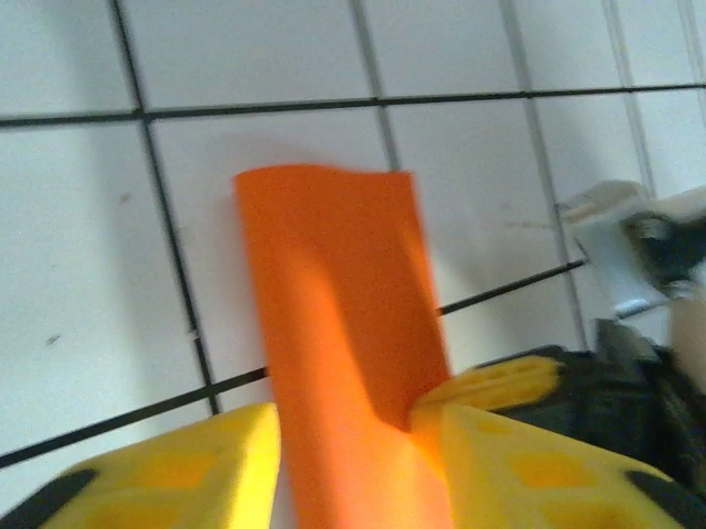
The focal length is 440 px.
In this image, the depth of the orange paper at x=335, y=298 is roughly 17.8 centimetres.
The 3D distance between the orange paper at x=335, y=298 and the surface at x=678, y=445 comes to 12.1 centimetres.
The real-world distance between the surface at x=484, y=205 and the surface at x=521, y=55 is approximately 9.5 centimetres.
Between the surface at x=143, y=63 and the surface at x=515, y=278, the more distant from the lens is the surface at x=515, y=278.
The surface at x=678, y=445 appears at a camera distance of 12.7 centimetres.
